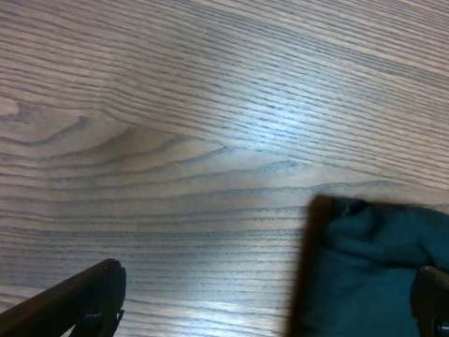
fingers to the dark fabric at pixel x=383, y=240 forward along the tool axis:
4 in.
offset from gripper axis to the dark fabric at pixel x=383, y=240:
Right by 3 in, down by 3 in.
